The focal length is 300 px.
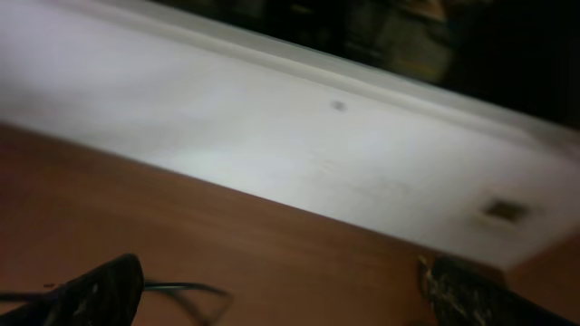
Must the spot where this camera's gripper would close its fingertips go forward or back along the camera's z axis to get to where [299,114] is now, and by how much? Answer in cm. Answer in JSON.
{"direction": "forward", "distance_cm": 46.2}

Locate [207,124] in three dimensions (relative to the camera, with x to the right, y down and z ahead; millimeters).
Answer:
(-168, -80, 622)

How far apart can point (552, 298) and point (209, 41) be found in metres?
0.892

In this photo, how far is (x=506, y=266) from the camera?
0.775 meters

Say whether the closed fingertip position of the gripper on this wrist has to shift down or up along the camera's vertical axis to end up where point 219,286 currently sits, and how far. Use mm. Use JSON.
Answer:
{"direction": "down", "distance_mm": 219}

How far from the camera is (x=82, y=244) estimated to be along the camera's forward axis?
0.595m

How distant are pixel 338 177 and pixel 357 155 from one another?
78mm

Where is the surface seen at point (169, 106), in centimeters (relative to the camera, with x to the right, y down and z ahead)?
(-24.5, -11.6, 60.8)

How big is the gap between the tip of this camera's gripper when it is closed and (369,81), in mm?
471

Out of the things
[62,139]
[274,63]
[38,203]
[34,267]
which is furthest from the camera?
[62,139]

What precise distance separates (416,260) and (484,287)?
29.95 inches

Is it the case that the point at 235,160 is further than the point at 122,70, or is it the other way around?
the point at 235,160

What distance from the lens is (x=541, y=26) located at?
1.667 feet

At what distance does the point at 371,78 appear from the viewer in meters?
0.512

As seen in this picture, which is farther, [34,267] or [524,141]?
[34,267]

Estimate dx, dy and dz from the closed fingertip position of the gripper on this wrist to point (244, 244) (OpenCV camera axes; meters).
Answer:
(-0.098, 0.153, 0.576)

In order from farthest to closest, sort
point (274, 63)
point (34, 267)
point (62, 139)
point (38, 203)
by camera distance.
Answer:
point (62, 139), point (38, 203), point (34, 267), point (274, 63)

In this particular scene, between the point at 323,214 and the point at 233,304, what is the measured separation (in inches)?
12.28

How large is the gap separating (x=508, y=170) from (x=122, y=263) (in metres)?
0.661

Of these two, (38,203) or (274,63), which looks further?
(38,203)

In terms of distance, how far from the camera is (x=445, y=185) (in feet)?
2.005

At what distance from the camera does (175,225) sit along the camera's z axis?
0.667 meters

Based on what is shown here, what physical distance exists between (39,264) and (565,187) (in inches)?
39.88

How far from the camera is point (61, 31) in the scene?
529 millimetres

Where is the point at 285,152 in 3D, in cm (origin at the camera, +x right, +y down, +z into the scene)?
(-0.3, -2.1, 63.6)

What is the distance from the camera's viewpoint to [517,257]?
0.738 m

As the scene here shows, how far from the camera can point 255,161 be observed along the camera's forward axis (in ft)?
2.220
